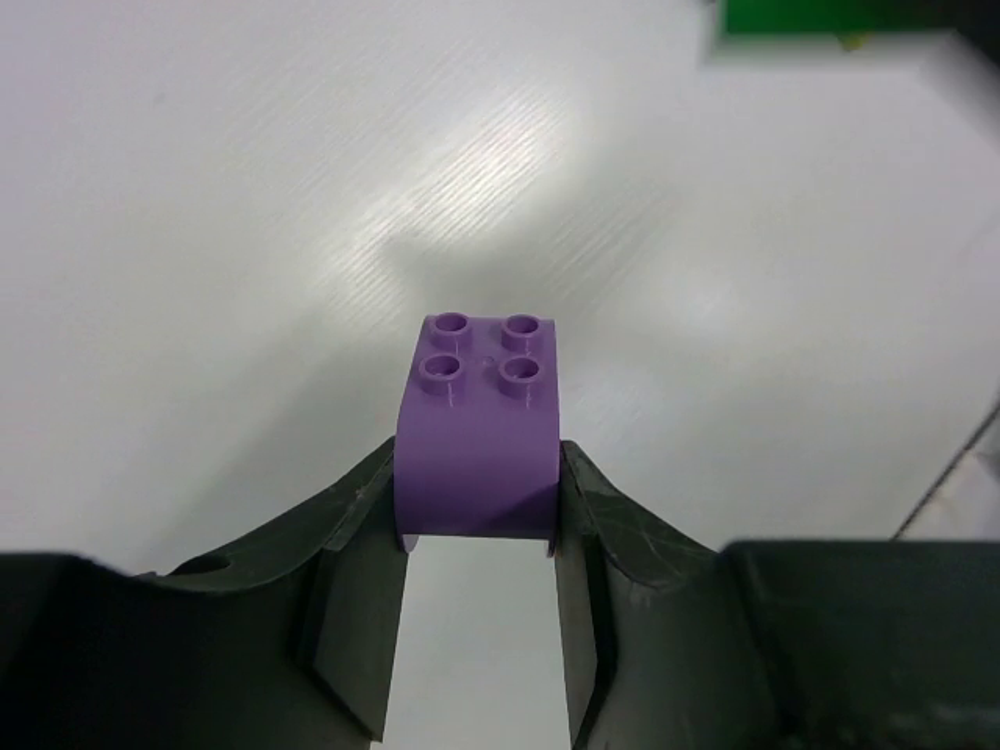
[INFO] width of the purple brick in scene: 3.3 centimetres
